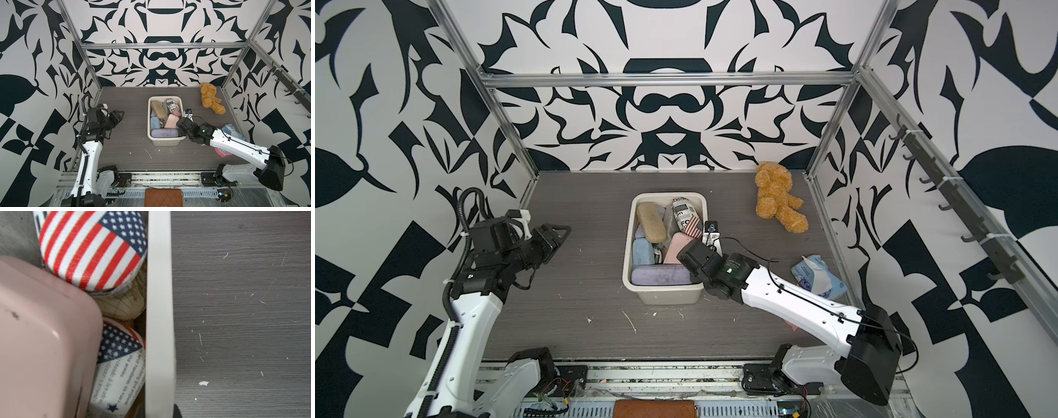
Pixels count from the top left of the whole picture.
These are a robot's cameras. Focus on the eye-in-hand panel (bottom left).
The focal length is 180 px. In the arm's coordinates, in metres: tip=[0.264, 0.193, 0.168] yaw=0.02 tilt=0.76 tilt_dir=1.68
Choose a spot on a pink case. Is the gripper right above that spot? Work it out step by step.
Pink case: at (20, 342)
Spot straight below the gripper: (161, 412)
Error right in the image: about -0.058 m
Error up in the image: about 0.030 m
Image right, in the arm's axes = (cos(yaw), sin(yaw)) = (cos(0.02), sin(0.02)) = (1.000, 0.020)
Image up, in the arm's axes = (-sin(yaw), cos(yaw)) = (-0.020, 1.000)
Move = error right * image right + error up * image up = -0.058 * (1.000, 0.020) + 0.030 * (-0.020, 1.000) = (-0.059, 0.029) m
Goal = tip + move = (0.264, 0.193) + (-0.059, 0.029) = (0.205, 0.222) m
Length of the move = sqrt((-0.059)^2 + 0.029^2) = 0.066 m
Lined up (within 0.02 m)? 0.066 >= 0.02, so no
